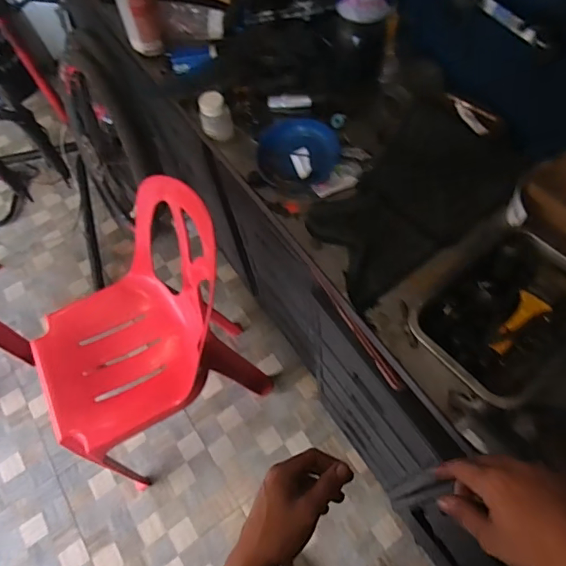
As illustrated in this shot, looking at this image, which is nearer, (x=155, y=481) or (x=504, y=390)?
(x=504, y=390)

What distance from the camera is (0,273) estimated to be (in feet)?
5.864

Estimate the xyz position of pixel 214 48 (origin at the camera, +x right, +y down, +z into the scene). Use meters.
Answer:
(-0.132, -0.457, 0.897)

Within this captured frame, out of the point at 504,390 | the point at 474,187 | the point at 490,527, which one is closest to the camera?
the point at 490,527

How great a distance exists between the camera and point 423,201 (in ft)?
2.352

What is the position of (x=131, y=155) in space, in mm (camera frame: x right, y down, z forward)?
(-450, -386, 1418)

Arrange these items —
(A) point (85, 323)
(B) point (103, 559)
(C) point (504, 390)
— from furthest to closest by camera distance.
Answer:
(B) point (103, 559) → (A) point (85, 323) → (C) point (504, 390)

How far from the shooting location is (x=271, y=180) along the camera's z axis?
2.605 feet

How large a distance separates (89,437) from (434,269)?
839 millimetres

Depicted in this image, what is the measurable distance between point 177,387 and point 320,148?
2.165 ft

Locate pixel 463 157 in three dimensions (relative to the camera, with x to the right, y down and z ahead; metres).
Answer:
(0.297, -0.207, 0.724)

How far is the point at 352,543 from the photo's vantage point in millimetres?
1265

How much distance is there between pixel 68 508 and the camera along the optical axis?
1398mm

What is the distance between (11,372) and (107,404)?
70.2 cm

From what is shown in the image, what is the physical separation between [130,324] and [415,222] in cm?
78.2

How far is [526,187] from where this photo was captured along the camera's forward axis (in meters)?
0.672

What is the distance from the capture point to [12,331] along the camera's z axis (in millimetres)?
1599

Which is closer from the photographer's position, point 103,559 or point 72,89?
point 103,559

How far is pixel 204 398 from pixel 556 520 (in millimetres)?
1244

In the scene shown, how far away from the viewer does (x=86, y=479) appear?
1434 millimetres

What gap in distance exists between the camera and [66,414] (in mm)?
1100

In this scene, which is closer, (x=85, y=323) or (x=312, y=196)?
(x=312, y=196)

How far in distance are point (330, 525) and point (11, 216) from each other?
1662 mm
